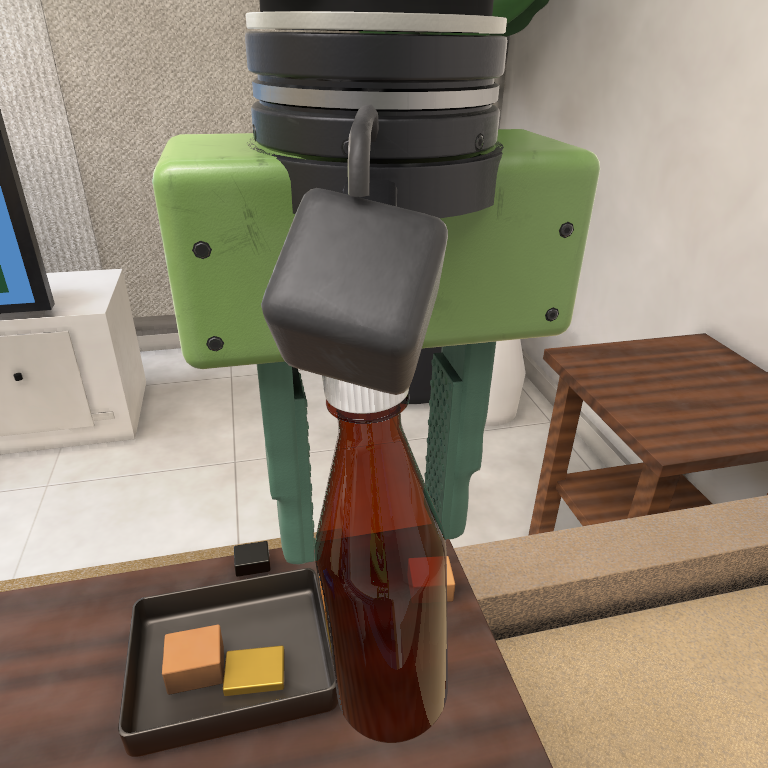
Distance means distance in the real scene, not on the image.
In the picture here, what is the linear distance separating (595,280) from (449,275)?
2.076m

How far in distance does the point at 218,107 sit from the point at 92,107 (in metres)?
0.453

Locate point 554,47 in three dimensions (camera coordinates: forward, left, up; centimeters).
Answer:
(218.2, -62.1, 122.6)

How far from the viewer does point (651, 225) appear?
176.9 cm

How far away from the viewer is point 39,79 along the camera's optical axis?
2137 mm

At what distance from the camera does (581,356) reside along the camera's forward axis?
4.836 ft

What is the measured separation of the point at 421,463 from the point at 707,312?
39.39 inches

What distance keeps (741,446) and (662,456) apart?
0.173 m

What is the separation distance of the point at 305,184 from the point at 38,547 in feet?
6.341

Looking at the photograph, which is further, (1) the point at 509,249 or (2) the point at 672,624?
(2) the point at 672,624

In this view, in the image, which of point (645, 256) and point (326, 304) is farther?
point (645, 256)

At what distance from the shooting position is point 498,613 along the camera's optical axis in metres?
0.865

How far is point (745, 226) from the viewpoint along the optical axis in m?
1.442

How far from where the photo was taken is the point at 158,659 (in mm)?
570

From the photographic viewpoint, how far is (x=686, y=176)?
1.613m

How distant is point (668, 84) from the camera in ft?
5.391

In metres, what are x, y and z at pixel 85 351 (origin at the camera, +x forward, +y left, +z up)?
(1.972, 0.983, 0.107)

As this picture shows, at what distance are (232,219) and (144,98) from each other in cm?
249.9

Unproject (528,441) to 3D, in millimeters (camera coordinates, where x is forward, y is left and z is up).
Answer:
(2218, -535, -213)

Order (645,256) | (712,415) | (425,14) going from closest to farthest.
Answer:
(425,14), (712,415), (645,256)

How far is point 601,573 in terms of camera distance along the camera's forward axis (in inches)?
34.74

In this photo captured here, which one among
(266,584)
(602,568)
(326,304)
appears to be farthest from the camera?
(602,568)

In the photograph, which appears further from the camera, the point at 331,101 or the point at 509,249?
the point at 509,249
